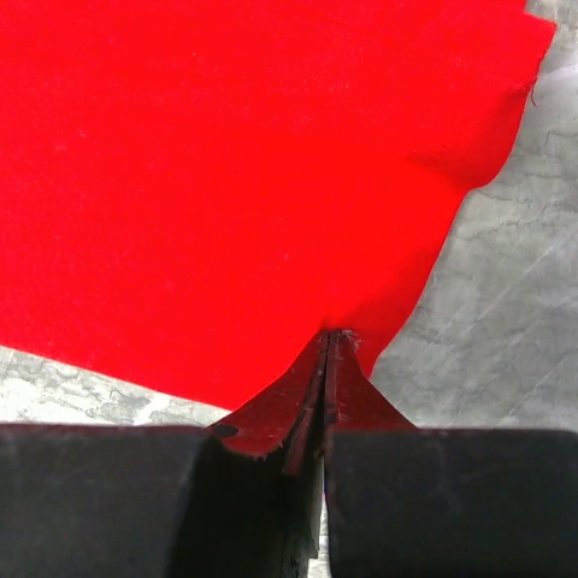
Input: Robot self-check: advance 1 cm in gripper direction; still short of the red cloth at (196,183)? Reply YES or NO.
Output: YES
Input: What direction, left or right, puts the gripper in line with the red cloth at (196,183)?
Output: left
